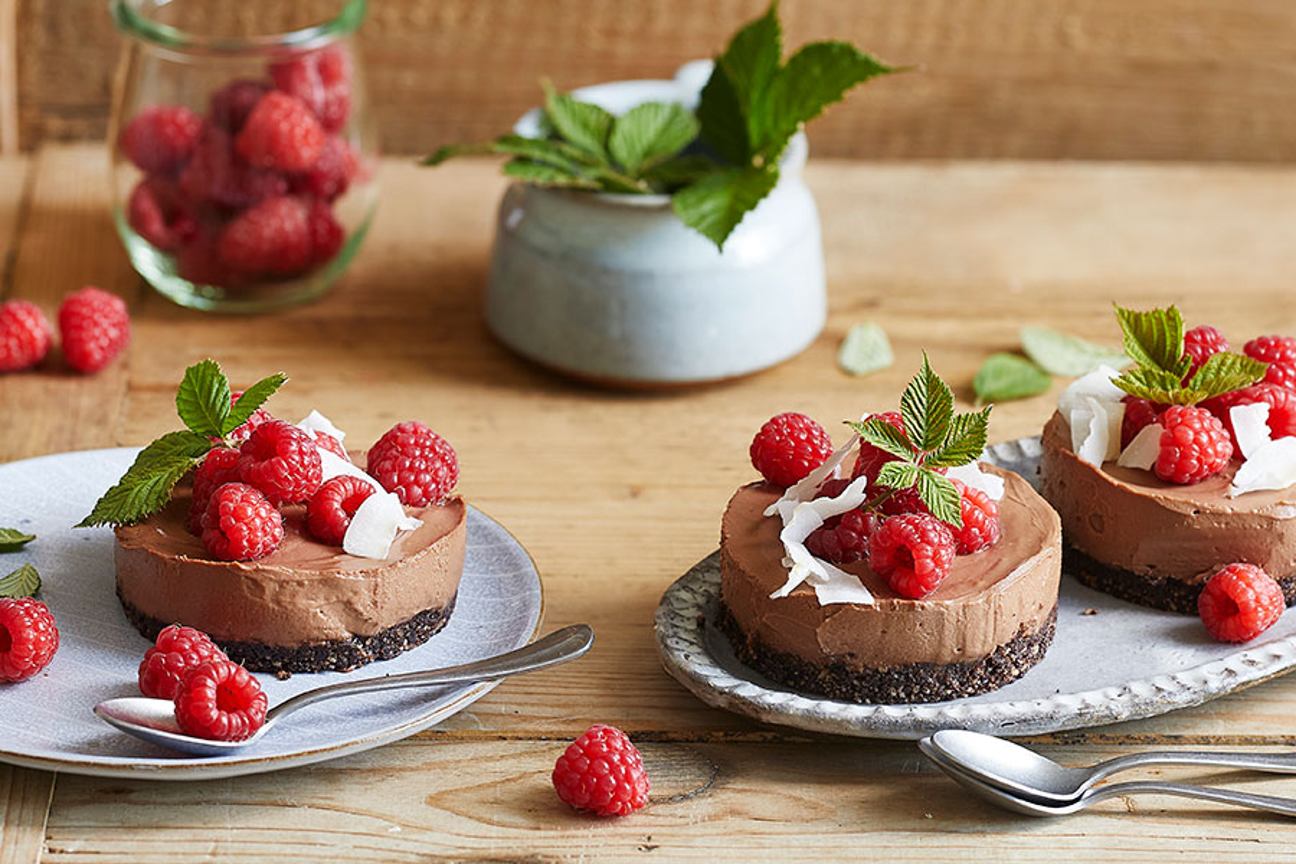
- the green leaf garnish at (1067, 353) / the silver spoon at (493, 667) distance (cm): 27
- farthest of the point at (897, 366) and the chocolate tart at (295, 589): point at (897, 366)
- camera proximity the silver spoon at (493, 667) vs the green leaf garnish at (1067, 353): silver spoon
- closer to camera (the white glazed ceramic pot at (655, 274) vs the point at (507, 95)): white glazed ceramic pot at (655, 274)
